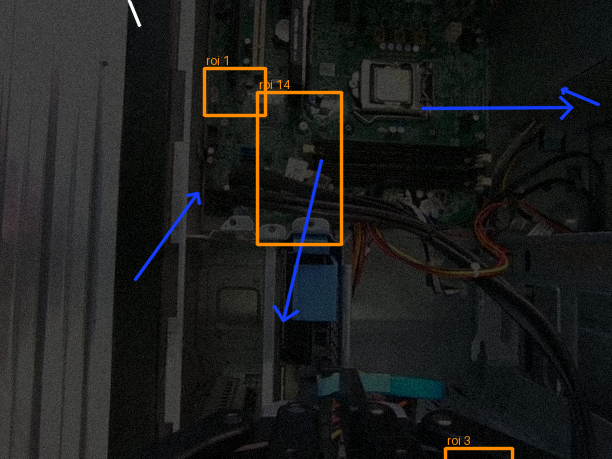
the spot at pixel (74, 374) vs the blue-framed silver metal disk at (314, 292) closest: The blue-framed silver metal disk at (314, 292).
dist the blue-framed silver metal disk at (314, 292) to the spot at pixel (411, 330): 19.5 cm.
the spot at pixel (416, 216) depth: 27.8 cm.
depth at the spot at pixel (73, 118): 32.6 cm.
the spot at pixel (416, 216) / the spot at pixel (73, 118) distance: 30.1 cm.
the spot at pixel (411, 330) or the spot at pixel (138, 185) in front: The spot at pixel (138, 185).
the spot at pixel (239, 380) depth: 30.4 cm.
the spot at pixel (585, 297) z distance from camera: 27.9 cm.
